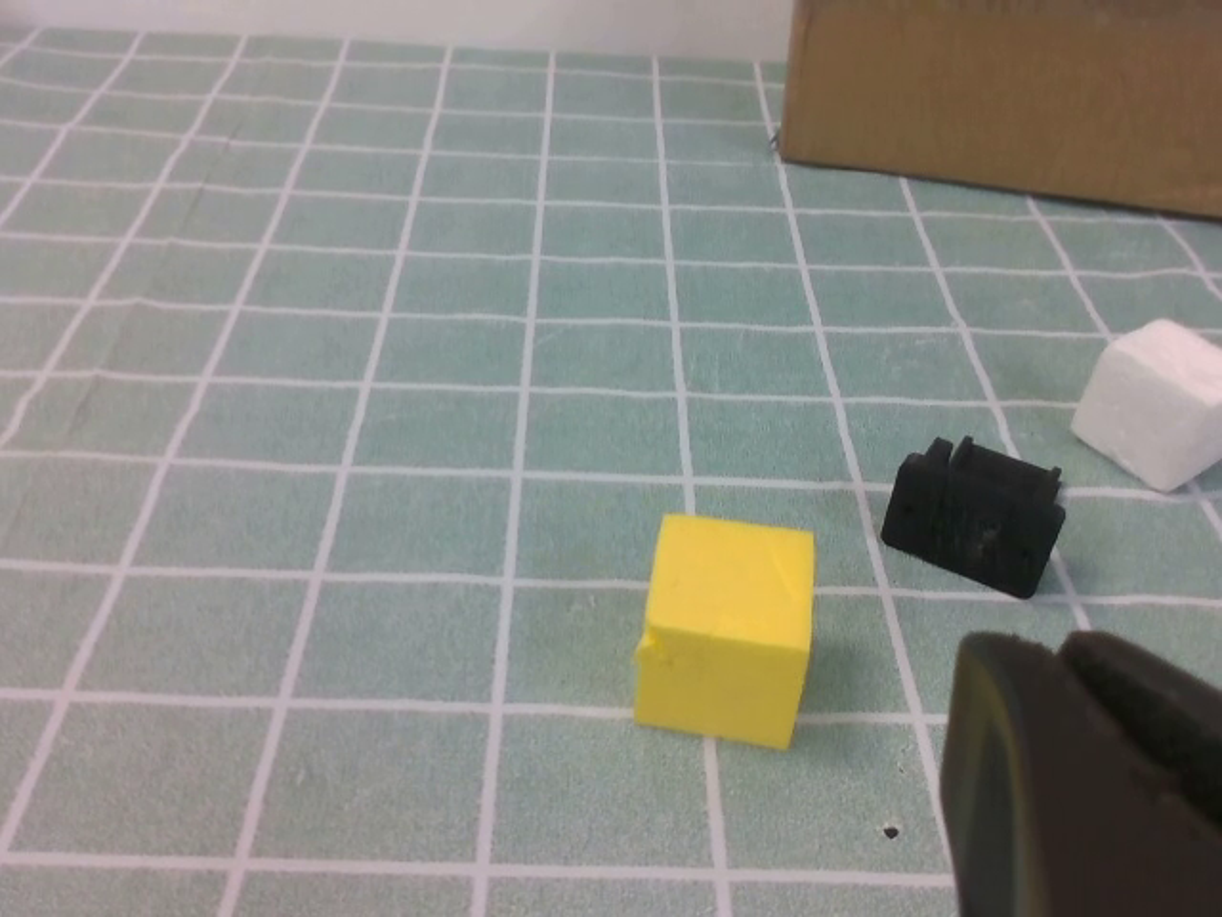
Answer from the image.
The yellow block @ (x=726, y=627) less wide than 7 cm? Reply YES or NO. YES
